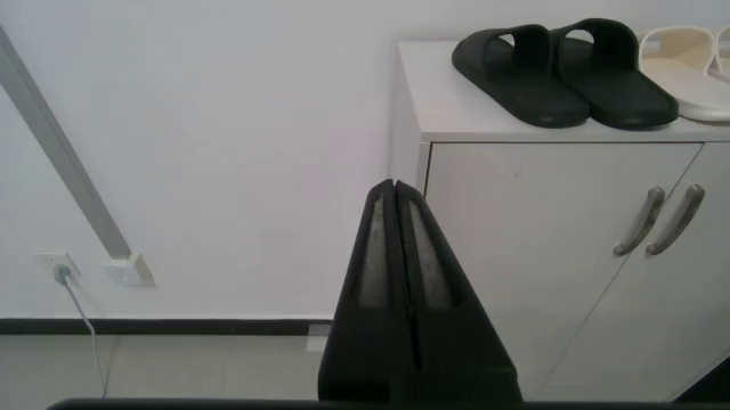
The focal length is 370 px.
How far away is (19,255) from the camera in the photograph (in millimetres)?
749

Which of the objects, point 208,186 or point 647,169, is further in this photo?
point 208,186

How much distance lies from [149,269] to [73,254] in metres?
0.147

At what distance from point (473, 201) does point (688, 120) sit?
0.633 feet

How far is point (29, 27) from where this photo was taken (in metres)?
0.484

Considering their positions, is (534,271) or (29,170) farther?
(29,170)

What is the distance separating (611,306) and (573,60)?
0.301m

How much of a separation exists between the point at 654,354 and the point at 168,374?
0.948 meters

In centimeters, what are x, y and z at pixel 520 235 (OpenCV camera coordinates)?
(15.7, 2.6, 36.3)

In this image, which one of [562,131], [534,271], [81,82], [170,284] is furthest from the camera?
[170,284]

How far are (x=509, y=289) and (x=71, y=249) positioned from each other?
0.815m

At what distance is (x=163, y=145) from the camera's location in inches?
23.38

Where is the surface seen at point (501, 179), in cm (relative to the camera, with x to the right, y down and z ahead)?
(12.0, -2.5, 31.7)

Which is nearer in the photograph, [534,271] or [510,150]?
[510,150]

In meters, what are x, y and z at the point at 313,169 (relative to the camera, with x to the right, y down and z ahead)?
(-0.081, -0.067, 0.625)

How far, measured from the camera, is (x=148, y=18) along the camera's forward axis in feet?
1.573

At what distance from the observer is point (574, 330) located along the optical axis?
48.8 centimetres

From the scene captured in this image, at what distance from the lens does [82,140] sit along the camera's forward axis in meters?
0.587

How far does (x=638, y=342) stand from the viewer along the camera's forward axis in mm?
512

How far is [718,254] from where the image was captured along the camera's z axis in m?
0.397

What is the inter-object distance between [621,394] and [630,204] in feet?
1.473

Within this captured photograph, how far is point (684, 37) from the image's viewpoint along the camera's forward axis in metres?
0.373

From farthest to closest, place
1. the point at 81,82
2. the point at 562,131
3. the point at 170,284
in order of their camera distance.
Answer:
1. the point at 170,284
2. the point at 81,82
3. the point at 562,131
